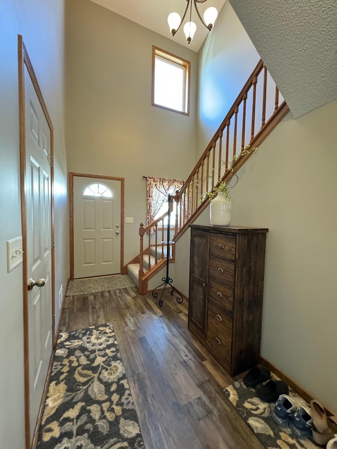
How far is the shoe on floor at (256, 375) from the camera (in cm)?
150.2
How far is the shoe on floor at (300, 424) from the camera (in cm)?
115.1
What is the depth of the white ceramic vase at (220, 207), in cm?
177.6
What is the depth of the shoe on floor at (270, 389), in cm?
138.2
